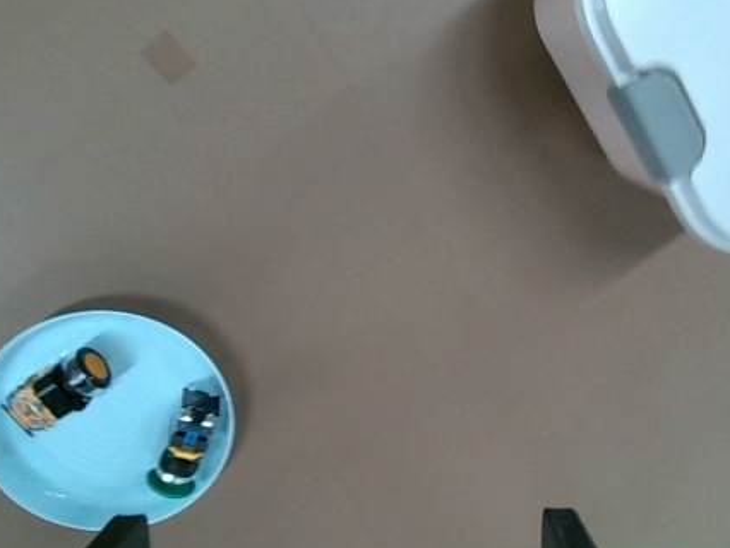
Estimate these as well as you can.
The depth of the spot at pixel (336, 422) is 0.554 m.
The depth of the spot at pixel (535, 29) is 0.488 m.
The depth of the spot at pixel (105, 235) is 0.485 m.
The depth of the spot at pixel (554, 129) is 0.511 m.
